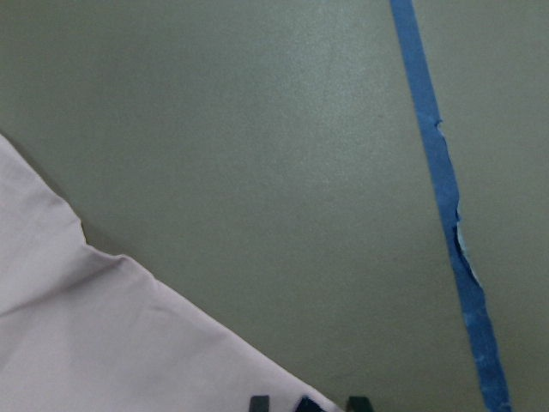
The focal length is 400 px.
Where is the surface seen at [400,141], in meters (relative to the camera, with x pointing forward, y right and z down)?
(0.173, 0.054, -0.028)

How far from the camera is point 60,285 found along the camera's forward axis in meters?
0.170

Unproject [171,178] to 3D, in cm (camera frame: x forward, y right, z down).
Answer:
(17.6, -4.6, -1.1)

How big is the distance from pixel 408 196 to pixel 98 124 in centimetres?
14.4

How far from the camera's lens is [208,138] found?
0.587 ft

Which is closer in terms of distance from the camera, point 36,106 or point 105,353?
point 105,353

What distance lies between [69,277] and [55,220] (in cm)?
2.7

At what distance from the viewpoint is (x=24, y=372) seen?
0.164 meters

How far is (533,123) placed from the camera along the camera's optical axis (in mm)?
170

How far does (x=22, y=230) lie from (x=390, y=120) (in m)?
0.170

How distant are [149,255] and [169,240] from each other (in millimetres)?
10

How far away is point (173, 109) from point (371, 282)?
0.383ft

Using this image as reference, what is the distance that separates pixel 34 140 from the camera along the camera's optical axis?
7.27 inches

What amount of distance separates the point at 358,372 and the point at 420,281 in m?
0.044

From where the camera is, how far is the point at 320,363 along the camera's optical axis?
0.514 ft

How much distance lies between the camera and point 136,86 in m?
0.187

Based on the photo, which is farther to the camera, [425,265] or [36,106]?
[36,106]

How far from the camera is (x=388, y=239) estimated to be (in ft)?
0.540

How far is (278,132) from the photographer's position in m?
0.177

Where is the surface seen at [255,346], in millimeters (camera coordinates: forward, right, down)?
(160, -8, 57)

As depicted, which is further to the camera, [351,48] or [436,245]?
[351,48]
